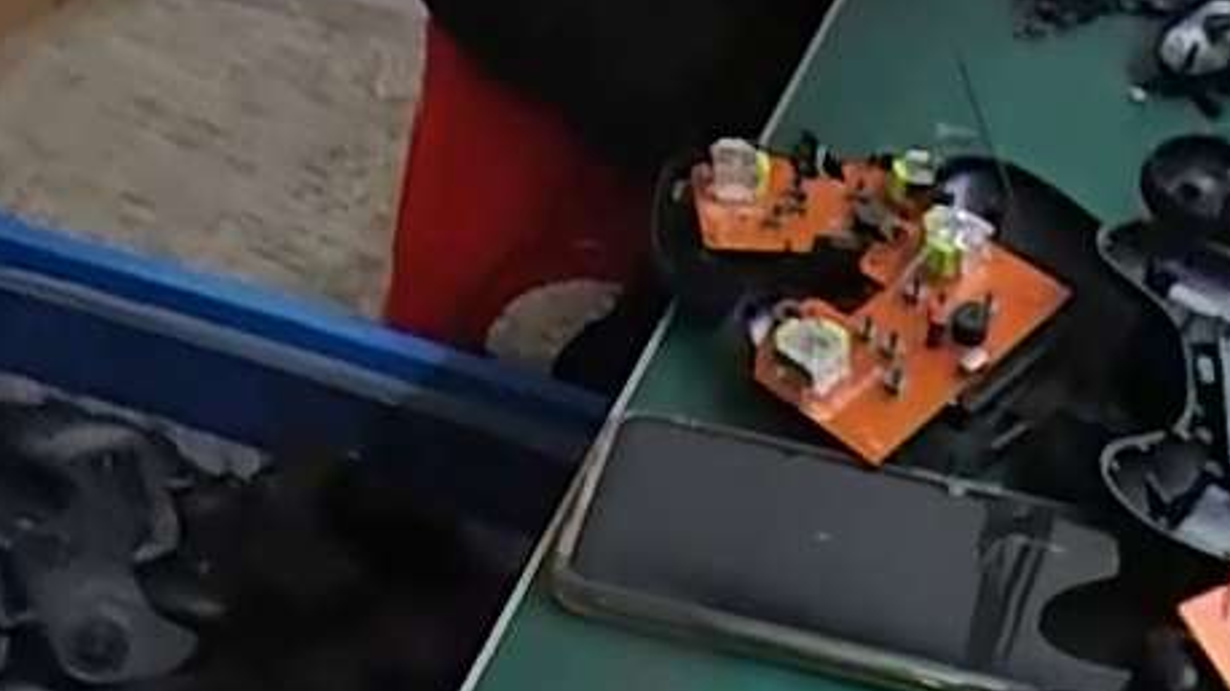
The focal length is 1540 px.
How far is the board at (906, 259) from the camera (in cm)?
49.5
